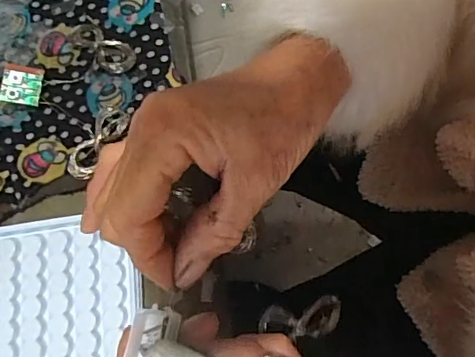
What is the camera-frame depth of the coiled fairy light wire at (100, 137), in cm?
30.4
